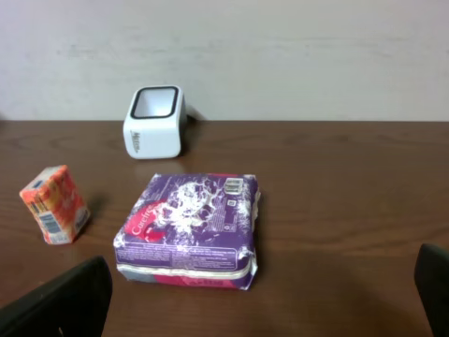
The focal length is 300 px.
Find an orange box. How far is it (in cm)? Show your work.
Position in the image: (50, 197)
Opposite edges: (39, 174), (75, 238)
Size in pixels = √((75 - 39)² + (238 - 174)²) = 73 px
Real size ≈ 8.0 cm
Distance from the camera = focal length · real size / size in pixels = 300 · 8.0 / 73 = 32.9 cm
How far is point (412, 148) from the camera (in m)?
0.491
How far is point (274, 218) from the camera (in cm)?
36.0
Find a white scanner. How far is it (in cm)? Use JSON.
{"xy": [155, 118], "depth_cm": 46.5}
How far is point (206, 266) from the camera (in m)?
0.255
